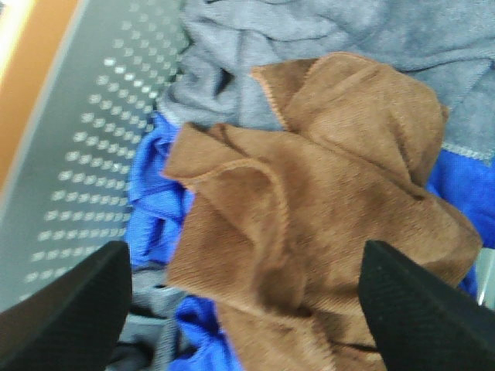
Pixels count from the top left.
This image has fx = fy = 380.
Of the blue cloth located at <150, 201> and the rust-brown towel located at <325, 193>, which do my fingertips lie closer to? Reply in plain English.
closer: the rust-brown towel

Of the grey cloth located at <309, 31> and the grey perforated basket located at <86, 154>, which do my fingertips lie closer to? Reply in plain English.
closer: the grey perforated basket

